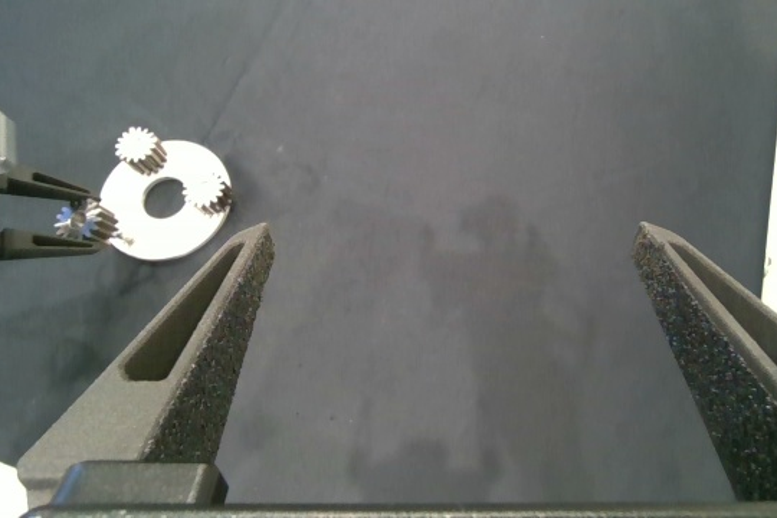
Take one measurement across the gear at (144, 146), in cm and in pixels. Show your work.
Physical size ≈ 4.0 cm
Edge pixels: (131, 165), (154, 133)
Apparent size = √((154 - 131)² + (165 - 133)²) = 39 px
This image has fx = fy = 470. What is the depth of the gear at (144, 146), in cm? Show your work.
Depth = focal length × physical size / apparent size = 470 × 4.0 / 39 = 48.2 cm
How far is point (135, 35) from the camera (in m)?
0.578
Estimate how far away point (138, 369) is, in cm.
8.2
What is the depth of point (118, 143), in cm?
52.7
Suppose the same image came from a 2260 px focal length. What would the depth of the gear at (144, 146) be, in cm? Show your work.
Depth = focal length × physical size / apparent size = 2260 × 4.0 / 39 = 231.8 cm
